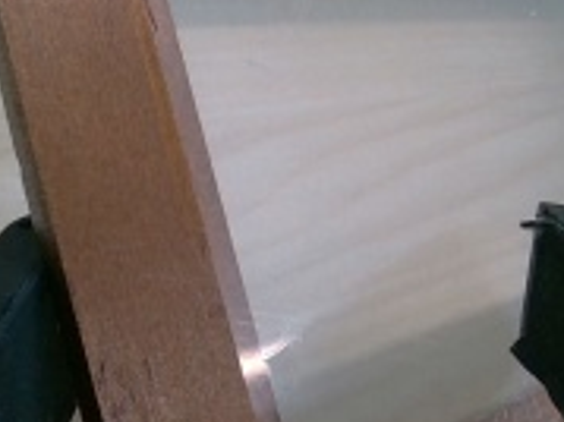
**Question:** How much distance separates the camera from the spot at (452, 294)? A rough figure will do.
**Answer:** about 18 centimeters

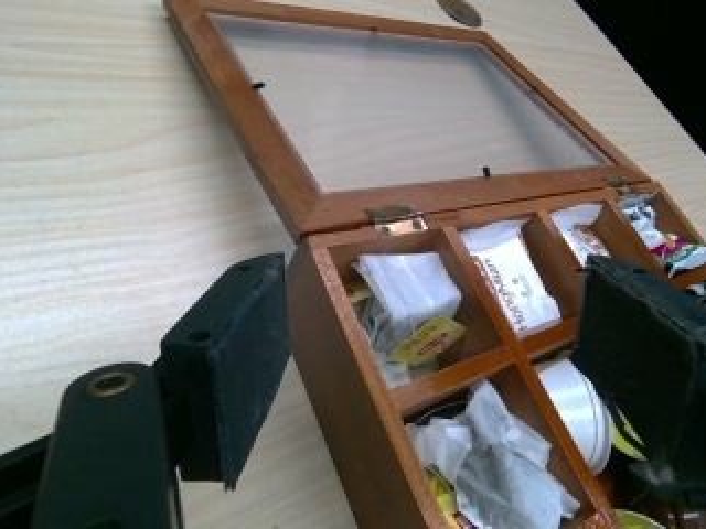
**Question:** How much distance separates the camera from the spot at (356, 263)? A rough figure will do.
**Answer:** about 19 centimeters

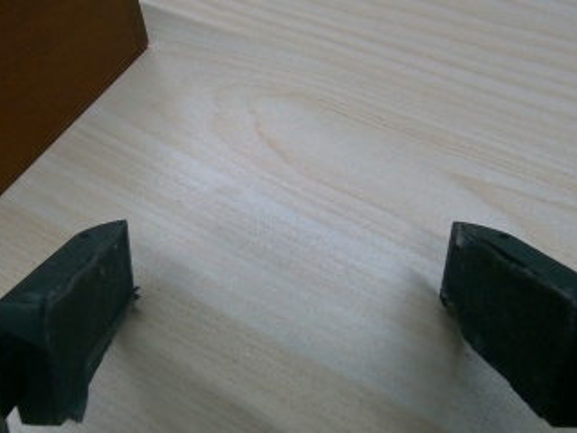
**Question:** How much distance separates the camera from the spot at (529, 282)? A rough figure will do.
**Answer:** about 7 centimeters

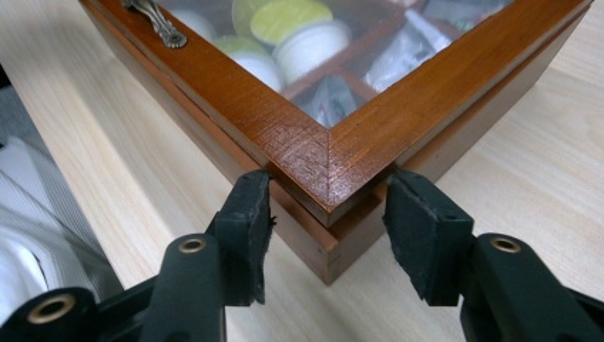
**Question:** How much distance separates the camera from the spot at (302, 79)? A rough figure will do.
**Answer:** about 15 centimeters

